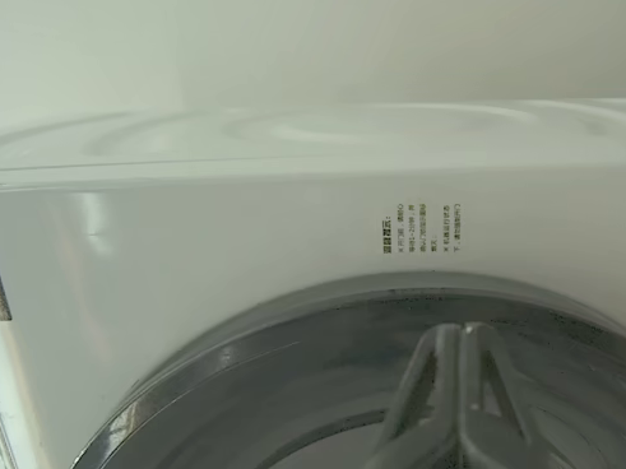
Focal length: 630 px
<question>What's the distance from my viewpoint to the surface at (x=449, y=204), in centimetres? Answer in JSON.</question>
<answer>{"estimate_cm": 34.6}</answer>
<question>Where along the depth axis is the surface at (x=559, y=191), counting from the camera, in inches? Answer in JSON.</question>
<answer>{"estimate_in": 13.1}</answer>
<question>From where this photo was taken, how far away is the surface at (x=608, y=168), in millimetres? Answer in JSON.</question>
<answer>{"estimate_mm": 327}</answer>
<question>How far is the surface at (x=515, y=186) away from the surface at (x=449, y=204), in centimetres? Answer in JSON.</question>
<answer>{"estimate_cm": 3.9}</answer>
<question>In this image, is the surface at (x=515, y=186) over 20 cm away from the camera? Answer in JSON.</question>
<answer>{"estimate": true}</answer>
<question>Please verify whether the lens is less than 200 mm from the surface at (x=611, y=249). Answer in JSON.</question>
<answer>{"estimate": false}</answer>
